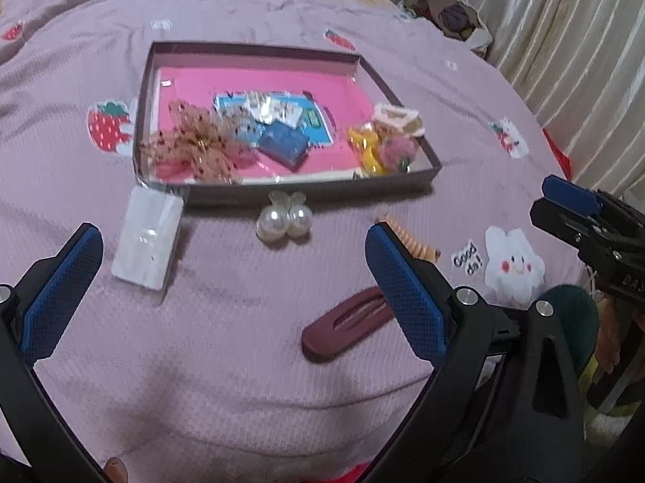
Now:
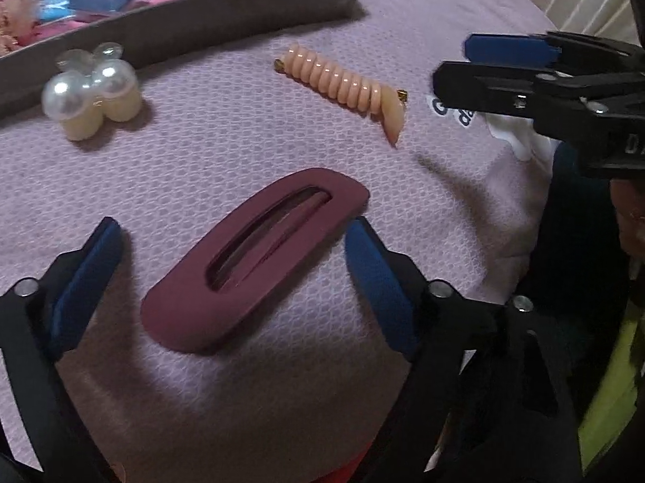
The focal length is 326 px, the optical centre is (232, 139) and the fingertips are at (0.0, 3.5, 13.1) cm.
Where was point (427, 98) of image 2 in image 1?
[451, 256]
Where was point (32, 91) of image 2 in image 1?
[240, 203]
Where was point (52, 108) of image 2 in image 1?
[266, 224]
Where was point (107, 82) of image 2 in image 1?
[299, 219]
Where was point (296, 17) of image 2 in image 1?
[393, 192]
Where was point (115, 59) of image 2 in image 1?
[304, 206]
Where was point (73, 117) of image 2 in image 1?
[275, 232]
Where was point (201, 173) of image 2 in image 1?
[332, 276]
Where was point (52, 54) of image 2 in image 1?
[266, 190]
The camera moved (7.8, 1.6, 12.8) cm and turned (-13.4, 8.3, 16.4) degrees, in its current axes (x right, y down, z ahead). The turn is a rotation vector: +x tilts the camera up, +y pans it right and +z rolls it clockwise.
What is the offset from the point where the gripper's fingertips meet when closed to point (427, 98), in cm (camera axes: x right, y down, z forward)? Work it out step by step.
In image 1: (451, 256)
Lens distortion: too large to triangulate
Estimated depth ~ 17.5 cm
Right of the camera ~ 12.1 cm
Down from the camera ~ -2.5 cm
Offset = (right, down, depth) - fingertips = (12.1, -2.5, 17.5) - (0.0, 3.5, 13.1) = (12.1, -6.0, 4.4) cm
Between the fingers? no
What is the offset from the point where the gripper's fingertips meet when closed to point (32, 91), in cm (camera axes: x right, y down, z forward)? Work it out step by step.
In image 1: (240, 203)
Lens distortion: too large to triangulate
Estimated depth ~ 14.3 cm
Right of the camera ~ -10.3 cm
Down from the camera ~ -2.4 cm
Offset = (right, down, depth) - fingertips = (-10.3, -2.4, 14.3) - (0.0, 3.5, 13.1) = (-10.3, -5.9, 1.2) cm
Between the fingers? no
